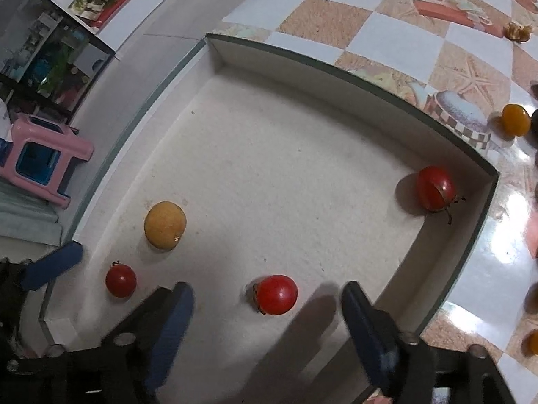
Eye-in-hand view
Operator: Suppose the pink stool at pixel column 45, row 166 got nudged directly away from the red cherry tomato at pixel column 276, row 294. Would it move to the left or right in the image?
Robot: left
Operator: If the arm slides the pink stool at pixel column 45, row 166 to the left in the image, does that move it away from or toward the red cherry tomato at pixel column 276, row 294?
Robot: away from
